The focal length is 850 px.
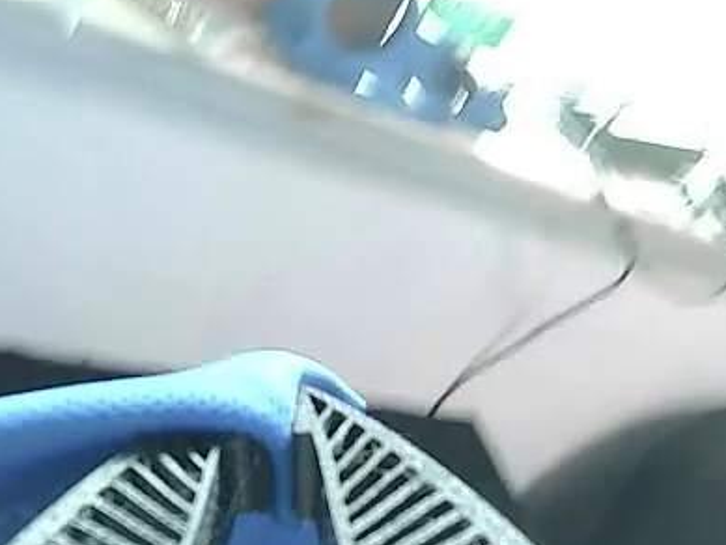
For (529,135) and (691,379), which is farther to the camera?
(691,379)

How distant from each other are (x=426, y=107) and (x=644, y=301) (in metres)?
0.306

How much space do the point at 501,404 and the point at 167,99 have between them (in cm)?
44.9

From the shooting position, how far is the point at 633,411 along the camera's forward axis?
86.1cm

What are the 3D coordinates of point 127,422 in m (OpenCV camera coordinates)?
(-0.034, 0.022, 0.120)

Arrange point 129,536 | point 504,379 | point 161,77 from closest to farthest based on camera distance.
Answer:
point 129,536
point 161,77
point 504,379

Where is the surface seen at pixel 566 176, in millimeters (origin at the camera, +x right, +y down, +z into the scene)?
(151, -72, 640)

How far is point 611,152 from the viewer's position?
68.3cm

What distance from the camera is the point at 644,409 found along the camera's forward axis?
0.864 meters

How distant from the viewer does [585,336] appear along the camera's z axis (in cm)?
76.7

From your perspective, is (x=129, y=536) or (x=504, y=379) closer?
(x=129, y=536)

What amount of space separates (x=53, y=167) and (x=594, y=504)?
65.9 centimetres

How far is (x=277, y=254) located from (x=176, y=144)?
121mm

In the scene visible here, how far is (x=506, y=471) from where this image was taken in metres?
0.870

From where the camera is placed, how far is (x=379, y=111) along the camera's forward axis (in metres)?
0.542

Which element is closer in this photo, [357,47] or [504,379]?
[357,47]

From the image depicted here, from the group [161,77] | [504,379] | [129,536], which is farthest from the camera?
[504,379]

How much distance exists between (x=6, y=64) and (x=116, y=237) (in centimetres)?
13.9

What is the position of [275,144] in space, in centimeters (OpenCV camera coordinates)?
(-5.6, -8.2, 54.0)

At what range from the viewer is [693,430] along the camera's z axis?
34.55 inches

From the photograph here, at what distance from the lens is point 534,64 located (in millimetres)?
713

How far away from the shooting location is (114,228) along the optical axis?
1.803ft

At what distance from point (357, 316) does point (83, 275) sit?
0.215m
